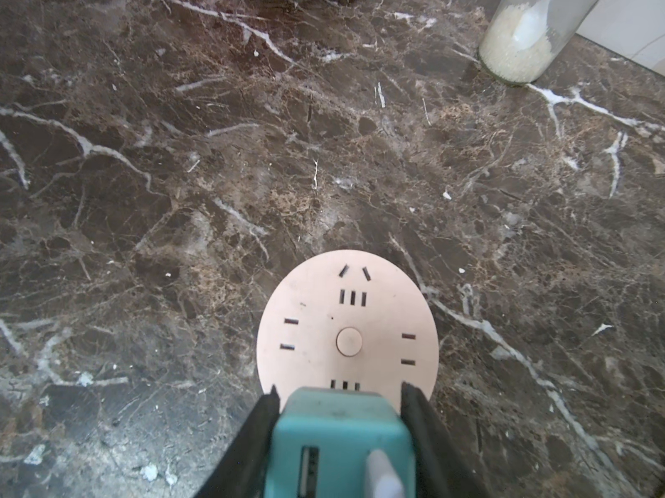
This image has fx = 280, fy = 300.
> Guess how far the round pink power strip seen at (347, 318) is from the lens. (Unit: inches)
6 in
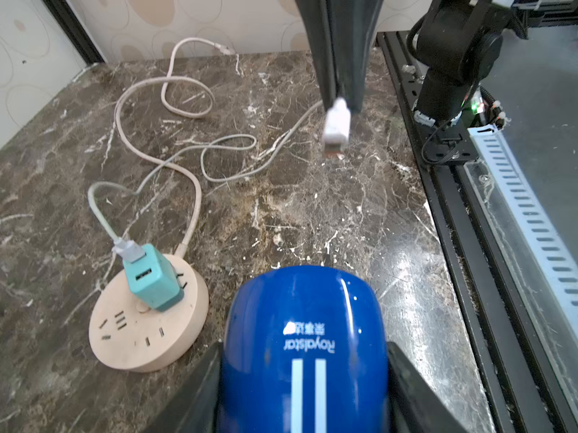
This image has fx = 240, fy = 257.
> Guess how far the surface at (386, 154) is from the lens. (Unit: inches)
14 in
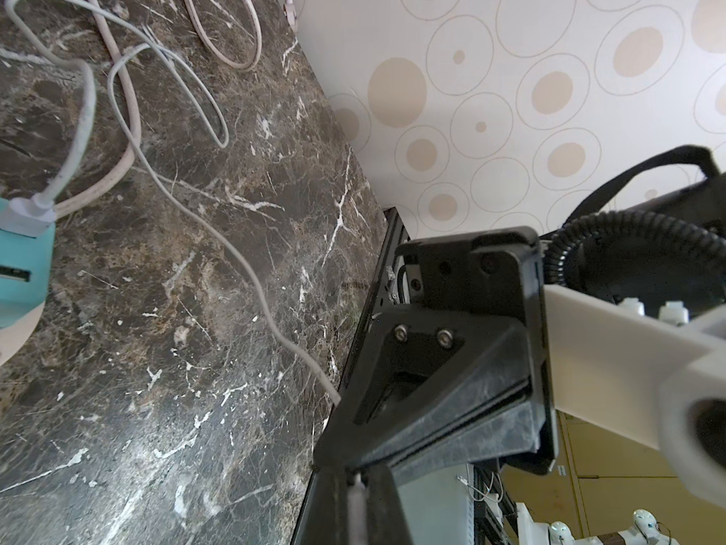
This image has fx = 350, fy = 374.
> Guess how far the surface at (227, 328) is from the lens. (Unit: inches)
12 in
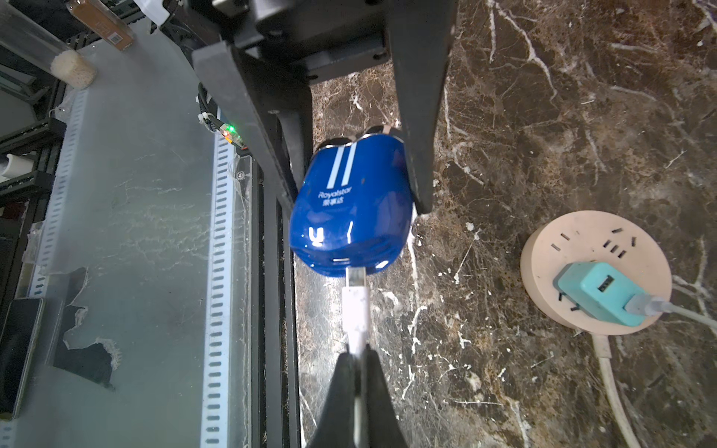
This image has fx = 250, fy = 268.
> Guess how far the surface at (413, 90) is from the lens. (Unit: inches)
3 in
